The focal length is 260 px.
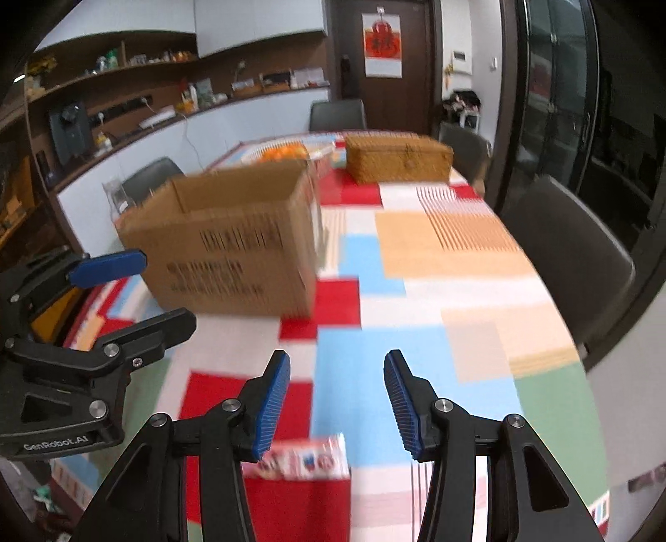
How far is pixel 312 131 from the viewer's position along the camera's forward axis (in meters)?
1.486

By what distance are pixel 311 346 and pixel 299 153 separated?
0.545 m

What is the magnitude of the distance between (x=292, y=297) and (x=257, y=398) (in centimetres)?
19.4

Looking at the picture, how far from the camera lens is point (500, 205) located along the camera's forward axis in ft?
5.545

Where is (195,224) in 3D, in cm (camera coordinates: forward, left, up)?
(20.8, 13.1, 5.8)

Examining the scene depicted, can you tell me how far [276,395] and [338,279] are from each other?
0.267 m

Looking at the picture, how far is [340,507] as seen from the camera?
0.158 meters

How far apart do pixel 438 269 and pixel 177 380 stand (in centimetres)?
38.1

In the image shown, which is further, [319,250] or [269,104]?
[269,104]

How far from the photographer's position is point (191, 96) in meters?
1.235

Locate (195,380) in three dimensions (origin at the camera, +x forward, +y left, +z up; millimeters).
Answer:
(251, 164, -107)

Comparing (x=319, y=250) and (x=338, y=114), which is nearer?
(x=319, y=250)

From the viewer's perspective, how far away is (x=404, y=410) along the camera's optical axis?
0.254 feet

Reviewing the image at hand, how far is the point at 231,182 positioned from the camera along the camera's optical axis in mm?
322

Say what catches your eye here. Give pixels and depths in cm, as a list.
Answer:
- wicker box (398, 159): 53.0 cm
- cloth (437, 267): 35.9 cm

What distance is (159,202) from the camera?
294mm

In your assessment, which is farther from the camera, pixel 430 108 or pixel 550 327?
pixel 430 108

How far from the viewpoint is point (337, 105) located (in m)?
1.431
